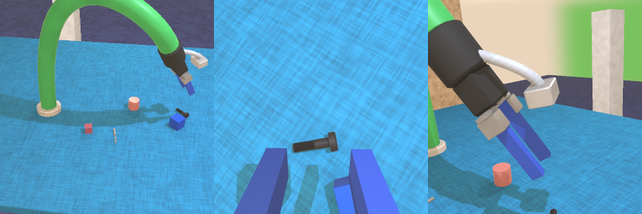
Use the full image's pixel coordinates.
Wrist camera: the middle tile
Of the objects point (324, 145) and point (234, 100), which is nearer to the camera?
point (324, 145)

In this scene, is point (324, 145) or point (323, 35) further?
point (323, 35)

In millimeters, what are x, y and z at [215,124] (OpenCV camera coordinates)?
(-143, 25, 240)

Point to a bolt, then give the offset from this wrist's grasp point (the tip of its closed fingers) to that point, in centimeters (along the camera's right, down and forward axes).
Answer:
[317,144], offset (-0.3, 1.2, 10.8)

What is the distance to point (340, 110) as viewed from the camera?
0.224 m

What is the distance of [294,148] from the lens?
0.207 meters

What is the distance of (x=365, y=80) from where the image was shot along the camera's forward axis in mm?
228

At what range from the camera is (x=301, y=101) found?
0.762 feet

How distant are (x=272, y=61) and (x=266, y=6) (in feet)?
0.298

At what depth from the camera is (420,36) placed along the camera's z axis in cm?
22.9

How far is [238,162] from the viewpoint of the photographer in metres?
0.228

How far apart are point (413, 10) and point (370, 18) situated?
0.058 metres

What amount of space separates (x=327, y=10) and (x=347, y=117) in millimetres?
156

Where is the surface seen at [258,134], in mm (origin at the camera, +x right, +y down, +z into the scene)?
(-82, 37, 231)

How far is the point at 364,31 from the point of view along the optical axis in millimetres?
240

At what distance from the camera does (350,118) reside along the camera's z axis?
0.726ft

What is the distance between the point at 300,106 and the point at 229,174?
126 mm
